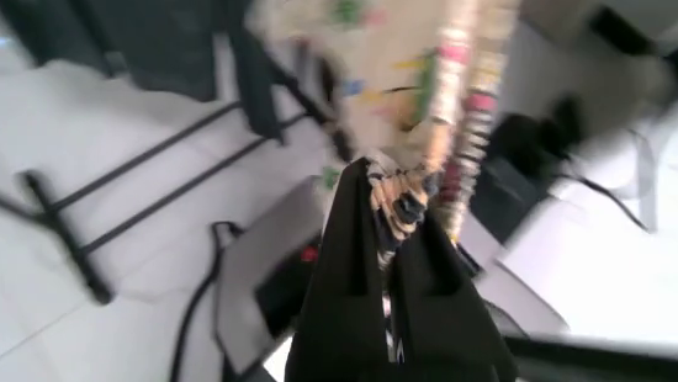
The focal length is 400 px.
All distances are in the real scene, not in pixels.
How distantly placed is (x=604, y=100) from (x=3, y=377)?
187.6 cm

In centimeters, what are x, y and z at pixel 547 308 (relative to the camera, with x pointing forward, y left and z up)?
(106.0, -55.1, -31.0)

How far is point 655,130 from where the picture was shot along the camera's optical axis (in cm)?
135.4

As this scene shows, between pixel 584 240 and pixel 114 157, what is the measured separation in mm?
1332

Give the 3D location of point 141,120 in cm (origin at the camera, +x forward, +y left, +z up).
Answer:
(112.4, 55.7, 20.0)

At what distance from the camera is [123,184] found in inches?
41.23

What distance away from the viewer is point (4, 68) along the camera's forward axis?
113.1 centimetres

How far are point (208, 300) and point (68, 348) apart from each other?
1.032 ft

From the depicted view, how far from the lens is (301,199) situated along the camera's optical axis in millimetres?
841

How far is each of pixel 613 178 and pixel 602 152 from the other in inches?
3.91

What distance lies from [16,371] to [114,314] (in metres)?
0.213

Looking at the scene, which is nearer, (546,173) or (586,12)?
(546,173)

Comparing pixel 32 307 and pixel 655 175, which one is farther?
pixel 655 175

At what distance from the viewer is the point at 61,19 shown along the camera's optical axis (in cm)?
62.2

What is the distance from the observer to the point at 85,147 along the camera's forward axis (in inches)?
42.38

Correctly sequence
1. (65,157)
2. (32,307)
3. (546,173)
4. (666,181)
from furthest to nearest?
(666,181), (65,157), (32,307), (546,173)

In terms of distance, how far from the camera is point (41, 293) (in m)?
0.934

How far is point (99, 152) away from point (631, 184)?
1.573 metres

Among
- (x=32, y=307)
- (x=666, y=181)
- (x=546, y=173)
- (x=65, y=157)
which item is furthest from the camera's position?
(x=666, y=181)

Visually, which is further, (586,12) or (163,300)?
(586,12)

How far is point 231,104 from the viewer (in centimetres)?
117.6

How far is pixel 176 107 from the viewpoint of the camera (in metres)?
1.149

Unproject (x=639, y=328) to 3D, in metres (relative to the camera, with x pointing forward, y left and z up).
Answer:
(1.099, -0.823, -0.377)
